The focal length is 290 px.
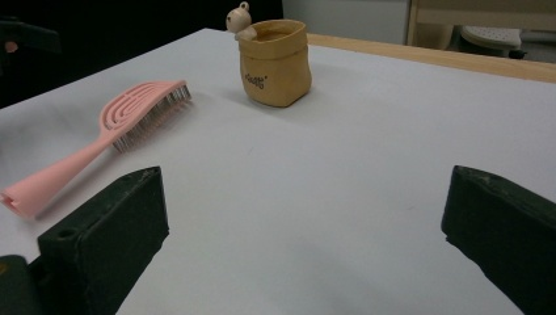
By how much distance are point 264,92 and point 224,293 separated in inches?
8.41

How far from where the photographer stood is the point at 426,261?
16.6 centimetres

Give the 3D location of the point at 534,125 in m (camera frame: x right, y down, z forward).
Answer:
(0.218, -0.027, 0.240)

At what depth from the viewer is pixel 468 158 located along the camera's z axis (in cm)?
22.3

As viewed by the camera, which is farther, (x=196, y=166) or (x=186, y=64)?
(x=186, y=64)

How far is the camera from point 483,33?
155.1 cm

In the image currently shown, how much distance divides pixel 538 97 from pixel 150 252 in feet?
1.141

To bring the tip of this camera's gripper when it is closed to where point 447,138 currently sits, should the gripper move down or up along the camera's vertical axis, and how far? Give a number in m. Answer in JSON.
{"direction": "up", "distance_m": 0.023}

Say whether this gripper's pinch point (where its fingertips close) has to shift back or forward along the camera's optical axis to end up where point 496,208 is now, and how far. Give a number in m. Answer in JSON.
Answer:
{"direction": "back", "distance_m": 0.051}

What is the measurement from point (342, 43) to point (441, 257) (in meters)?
0.414

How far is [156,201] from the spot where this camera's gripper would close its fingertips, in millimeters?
53

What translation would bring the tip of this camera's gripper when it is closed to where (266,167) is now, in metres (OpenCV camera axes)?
(-0.018, 0.003, 0.141)

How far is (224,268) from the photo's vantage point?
0.185 m

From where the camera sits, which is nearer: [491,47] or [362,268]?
[362,268]

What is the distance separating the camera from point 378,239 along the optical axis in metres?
0.183

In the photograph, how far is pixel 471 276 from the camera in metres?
0.156

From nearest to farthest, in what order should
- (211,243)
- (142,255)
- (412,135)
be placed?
(142,255), (211,243), (412,135)

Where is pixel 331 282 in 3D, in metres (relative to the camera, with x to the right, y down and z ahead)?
(0.031, 0.073, 0.166)

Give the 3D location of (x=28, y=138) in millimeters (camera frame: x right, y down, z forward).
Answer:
(-330, -25, 375)

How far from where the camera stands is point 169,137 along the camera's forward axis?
31.9 centimetres

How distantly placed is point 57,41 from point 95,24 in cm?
101.3

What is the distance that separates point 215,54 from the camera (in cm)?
51.3

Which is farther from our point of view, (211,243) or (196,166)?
(196,166)

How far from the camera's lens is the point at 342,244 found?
0.604 feet

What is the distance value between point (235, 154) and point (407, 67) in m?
0.245

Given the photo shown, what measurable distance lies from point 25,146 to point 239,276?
1.173ft

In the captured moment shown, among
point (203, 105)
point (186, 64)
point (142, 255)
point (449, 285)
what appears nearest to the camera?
point (142, 255)
